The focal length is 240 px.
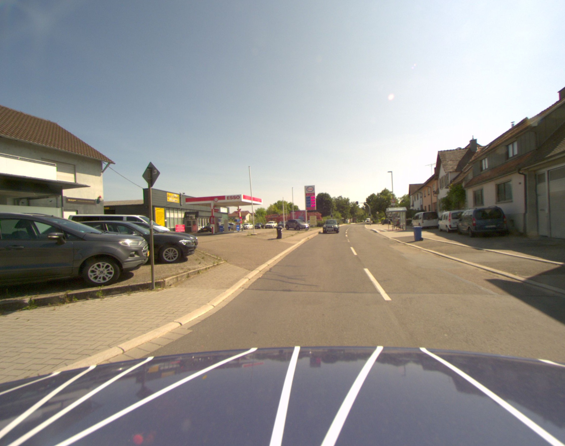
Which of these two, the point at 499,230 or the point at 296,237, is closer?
the point at 499,230

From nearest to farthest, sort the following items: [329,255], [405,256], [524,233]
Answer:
[405,256], [329,255], [524,233]

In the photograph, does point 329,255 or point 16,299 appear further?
point 329,255

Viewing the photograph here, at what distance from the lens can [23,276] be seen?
16.3 feet

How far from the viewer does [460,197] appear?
24.8 metres

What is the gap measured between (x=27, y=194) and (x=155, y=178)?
11970 mm

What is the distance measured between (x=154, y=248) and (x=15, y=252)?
3.20 meters

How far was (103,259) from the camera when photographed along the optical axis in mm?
5443

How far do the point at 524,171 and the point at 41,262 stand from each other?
65.9 ft

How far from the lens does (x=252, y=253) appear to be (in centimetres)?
1201

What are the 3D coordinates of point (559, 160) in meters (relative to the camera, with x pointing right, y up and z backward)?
(12.88, 2.90, -10.54)

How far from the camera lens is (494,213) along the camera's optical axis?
13.5 metres

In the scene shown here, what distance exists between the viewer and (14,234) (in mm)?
5727

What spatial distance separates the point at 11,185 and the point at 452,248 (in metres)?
20.1

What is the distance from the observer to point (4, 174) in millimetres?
12019

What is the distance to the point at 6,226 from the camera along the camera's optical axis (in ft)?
16.5

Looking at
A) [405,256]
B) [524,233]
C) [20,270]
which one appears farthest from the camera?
[524,233]

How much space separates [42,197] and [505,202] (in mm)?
27360

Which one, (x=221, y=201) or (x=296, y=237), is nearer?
(x=296, y=237)

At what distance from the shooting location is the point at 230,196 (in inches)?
1215

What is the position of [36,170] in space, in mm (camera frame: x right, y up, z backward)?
(-12259, 2612, -13124)

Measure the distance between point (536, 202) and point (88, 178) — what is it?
29.2 metres

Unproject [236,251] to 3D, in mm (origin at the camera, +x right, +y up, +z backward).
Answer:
(-2384, -1520, -13229)
